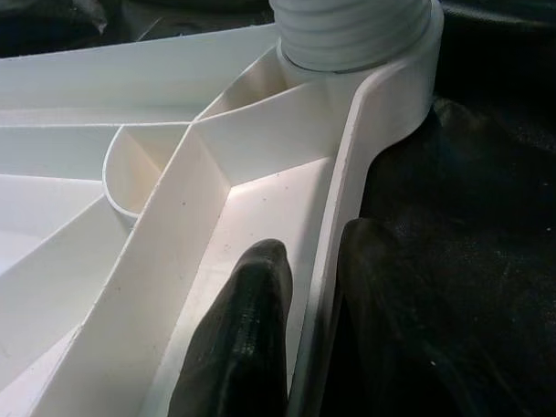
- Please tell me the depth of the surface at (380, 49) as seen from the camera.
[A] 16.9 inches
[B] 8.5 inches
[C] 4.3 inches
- [C] 4.3 inches
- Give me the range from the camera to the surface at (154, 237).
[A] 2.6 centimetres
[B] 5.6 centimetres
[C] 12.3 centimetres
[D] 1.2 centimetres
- [C] 12.3 centimetres
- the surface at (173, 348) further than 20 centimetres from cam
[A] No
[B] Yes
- [A] No
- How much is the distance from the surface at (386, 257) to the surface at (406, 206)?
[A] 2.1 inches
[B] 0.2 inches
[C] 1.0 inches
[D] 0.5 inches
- [A] 2.1 inches
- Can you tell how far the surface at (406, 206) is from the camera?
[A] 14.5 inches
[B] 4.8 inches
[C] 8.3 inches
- [B] 4.8 inches
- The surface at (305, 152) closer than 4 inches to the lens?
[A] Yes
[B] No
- [B] No
